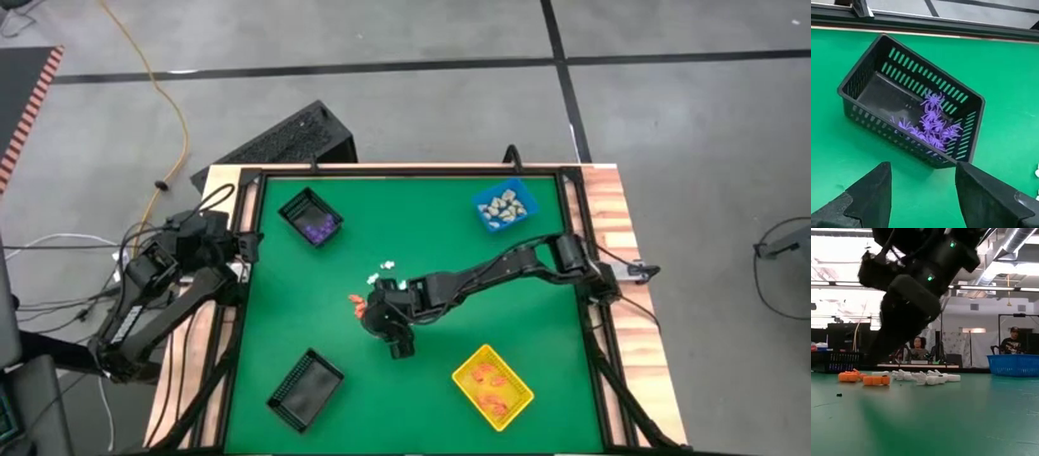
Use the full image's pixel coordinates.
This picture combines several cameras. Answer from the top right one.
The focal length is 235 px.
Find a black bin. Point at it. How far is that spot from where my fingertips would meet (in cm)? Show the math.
Where the fingertips would meet: pixel (924, 174), depth ~ 11.0 cm
Black bin: pixel (911, 101), depth ~ 31.3 cm
Forward = object depth - fingertip depth = 31.3 - 11.0 = 20.3 cm
Right of the fingertips ~ 0.2 cm
Down from the fingertips ~ -6.1 cm
Distance = sqrt(forward**2 + right**2 + down**2) = sqrt(20.3**2 + 0.2**2 + (-6.1)**2) = 21.2 cm
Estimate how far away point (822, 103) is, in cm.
25.8
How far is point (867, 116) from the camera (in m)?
0.23
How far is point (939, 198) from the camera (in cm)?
26.8
